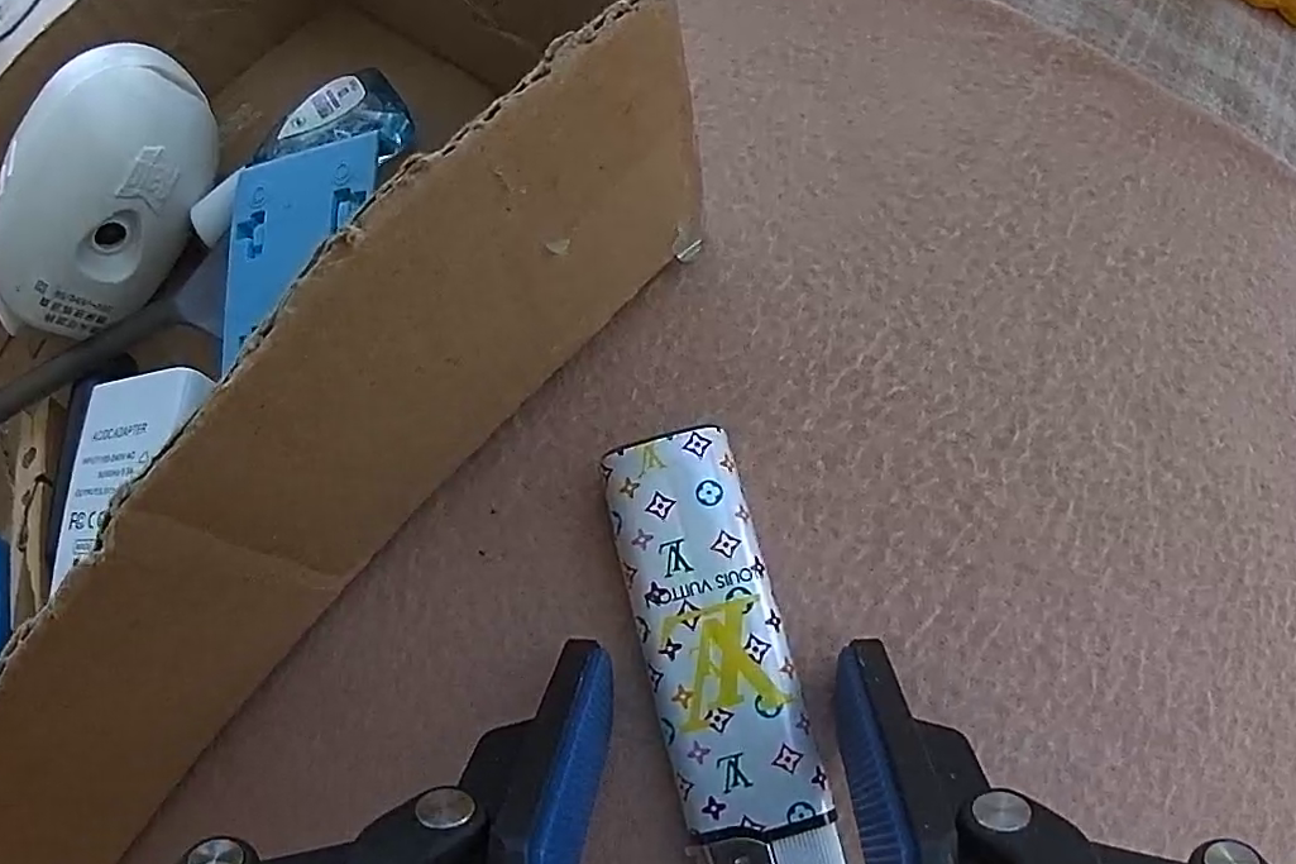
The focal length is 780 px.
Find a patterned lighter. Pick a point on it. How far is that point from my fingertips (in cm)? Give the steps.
Where the fingertips would meet: at (727, 676), depth ~ 12.9 cm
Patterned lighter: at (713, 640), depth ~ 11.9 cm
Forward = object depth - fingertip depth = 11.9 - 12.9 = -1.0 cm
Right of the fingertips ~ -0.2 cm
Down from the fingertips ~ -0.9 cm
Distance = sqrt(forward**2 + right**2 + down**2) = sqrt((-1.0)**2 + (-0.2)**2 + (-0.9)**2) = 1.4 cm
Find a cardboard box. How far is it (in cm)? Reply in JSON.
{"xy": [524, 29], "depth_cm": 14.4}
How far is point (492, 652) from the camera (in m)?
0.129
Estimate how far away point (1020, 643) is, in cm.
12.5
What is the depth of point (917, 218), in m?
0.155
